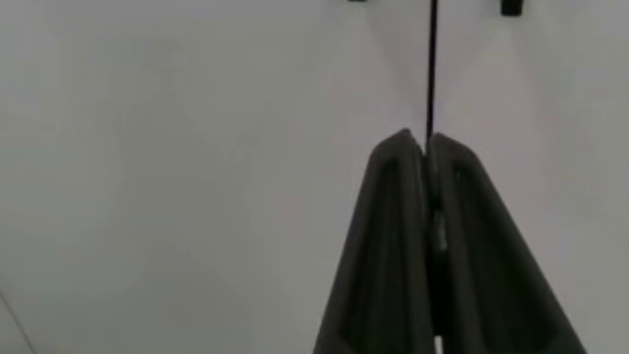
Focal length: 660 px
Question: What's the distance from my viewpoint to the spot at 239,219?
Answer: 479 millimetres.

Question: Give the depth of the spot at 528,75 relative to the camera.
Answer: 345 millimetres.

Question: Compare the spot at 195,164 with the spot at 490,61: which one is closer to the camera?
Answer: The spot at 490,61.

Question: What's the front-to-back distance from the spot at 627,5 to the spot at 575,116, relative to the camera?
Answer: 47 millimetres.

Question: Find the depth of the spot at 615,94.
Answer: 338 millimetres.

